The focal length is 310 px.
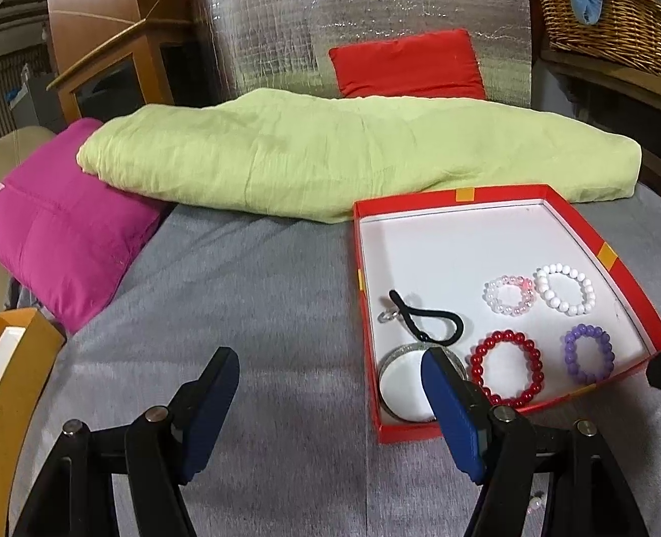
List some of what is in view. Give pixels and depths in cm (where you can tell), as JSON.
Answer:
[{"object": "silver bangle", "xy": [404, 391]}, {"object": "magenta cushion", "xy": [59, 222]}, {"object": "red cushion", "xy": [409, 63], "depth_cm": 68.8}, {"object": "green folded blanket", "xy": [353, 156], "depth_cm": 36.6}, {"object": "white bead bracelet", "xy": [565, 289]}, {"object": "black hair tie", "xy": [429, 323]}]

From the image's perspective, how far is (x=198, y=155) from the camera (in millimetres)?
343

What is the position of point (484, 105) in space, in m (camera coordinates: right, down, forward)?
(0.260, -0.275, 0.425)

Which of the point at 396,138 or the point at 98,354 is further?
the point at 396,138

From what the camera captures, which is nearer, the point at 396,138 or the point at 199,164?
the point at 199,164

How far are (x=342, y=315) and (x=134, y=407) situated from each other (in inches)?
8.23

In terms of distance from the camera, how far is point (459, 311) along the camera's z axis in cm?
24.3

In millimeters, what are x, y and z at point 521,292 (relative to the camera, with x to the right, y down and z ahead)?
(173, 21, 242)

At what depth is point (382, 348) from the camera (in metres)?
0.23

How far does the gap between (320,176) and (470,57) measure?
70.7 centimetres

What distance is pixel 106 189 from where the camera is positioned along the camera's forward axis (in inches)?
14.33

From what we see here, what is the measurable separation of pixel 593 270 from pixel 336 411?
0.30 m

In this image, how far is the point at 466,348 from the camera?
0.21 m

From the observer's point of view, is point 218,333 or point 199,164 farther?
point 199,164

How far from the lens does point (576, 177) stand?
32.4 centimetres

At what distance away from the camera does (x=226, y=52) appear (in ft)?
2.44

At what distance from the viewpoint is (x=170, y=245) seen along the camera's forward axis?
39.2 centimetres

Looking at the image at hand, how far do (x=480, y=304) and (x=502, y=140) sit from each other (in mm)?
285
